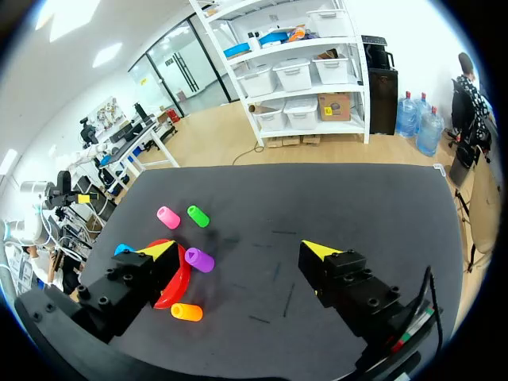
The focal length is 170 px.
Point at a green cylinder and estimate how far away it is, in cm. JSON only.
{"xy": [194, 212], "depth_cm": 34.3}
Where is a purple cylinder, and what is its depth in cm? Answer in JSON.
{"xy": [196, 258], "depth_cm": 25.9}
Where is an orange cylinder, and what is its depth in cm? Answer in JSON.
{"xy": [191, 313], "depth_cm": 21.1}
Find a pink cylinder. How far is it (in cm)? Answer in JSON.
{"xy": [168, 217], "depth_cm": 38.2}
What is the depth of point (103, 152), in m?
1.660
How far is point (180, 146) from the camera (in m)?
2.730
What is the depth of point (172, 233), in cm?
39.3
